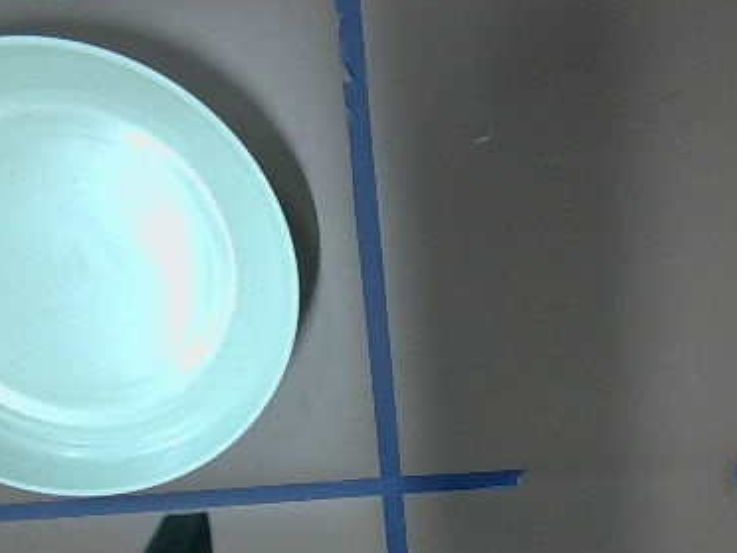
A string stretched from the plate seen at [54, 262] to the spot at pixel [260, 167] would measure 3.8 in.
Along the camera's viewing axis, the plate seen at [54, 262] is 15.7 in out.
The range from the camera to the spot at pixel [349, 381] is 16.5 in.
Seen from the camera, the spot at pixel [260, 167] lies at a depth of 15.3 in.
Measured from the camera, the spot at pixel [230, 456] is 17.2 in away.
